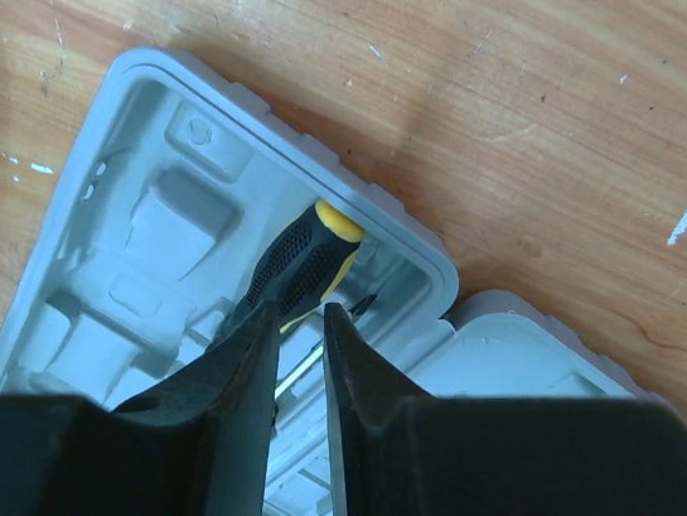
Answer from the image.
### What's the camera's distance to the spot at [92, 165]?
Looks like 5.7 inches.

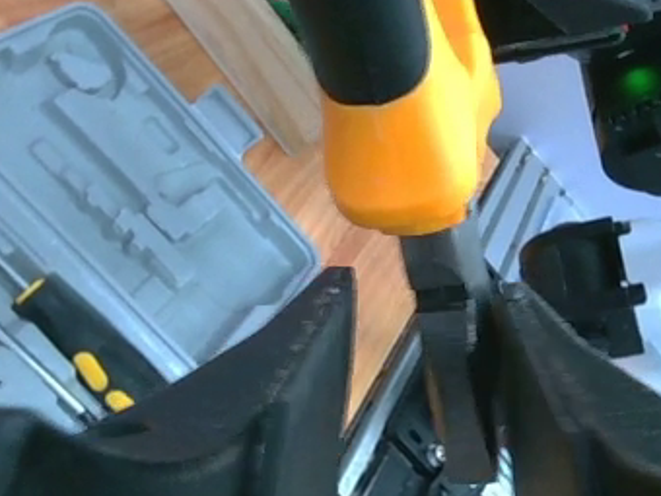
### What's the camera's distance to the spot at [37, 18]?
Looks like 15.9 inches.

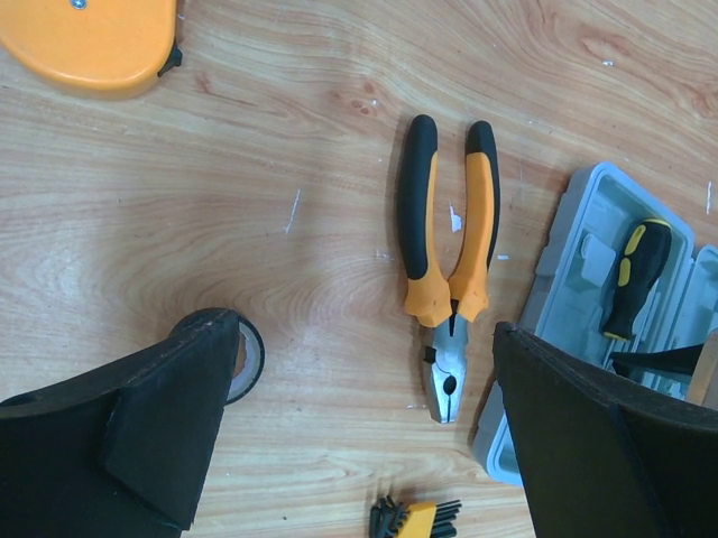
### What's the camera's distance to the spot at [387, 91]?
Looks like 8.7 inches.

